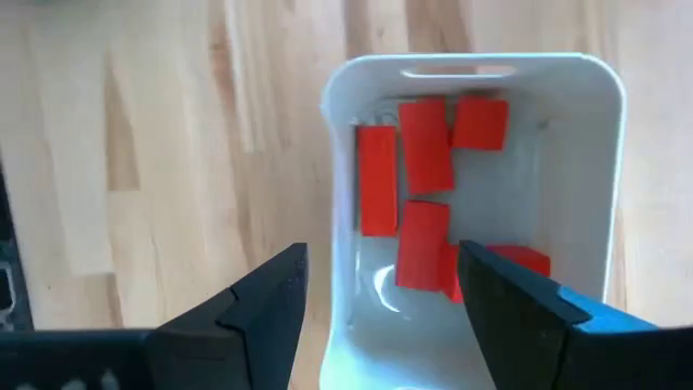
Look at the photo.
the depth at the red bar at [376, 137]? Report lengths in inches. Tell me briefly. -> Seen from the camera, the red bar at [376, 137] lies at a depth of 9.0 in.
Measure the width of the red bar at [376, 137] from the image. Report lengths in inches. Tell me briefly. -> From the image, the width of the red bar at [376, 137] is estimated at 1.0 in.
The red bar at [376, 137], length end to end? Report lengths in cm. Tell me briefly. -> From one end to the other, the red bar at [376, 137] is roughly 7.3 cm.
